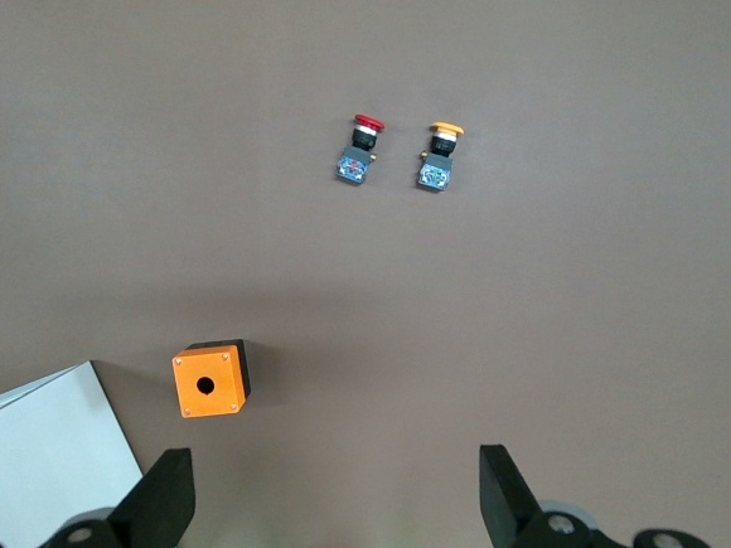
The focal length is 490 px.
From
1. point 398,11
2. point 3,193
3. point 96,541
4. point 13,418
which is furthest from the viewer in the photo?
point 3,193

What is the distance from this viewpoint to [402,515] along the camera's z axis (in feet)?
2.21

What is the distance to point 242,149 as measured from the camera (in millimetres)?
611

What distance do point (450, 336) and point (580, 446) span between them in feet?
0.78

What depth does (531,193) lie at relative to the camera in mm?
610

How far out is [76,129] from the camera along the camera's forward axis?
2.013 feet

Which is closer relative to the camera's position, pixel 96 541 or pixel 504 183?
pixel 96 541

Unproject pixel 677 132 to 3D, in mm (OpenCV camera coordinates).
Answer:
(385, -174, 595)

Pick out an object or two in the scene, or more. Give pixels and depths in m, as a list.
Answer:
- orange box (211, 379): 0.588 m

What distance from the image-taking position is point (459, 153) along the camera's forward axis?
0.60m

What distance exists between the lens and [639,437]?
651 mm

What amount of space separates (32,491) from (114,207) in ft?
1.10

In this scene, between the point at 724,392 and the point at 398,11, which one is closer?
the point at 398,11

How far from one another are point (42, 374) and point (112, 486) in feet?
0.62

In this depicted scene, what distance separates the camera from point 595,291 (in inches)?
24.62

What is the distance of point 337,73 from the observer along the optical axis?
596 mm

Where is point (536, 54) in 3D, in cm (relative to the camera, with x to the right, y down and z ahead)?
(20.6, -26.5, 58.7)

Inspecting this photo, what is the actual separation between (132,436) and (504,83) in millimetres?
674
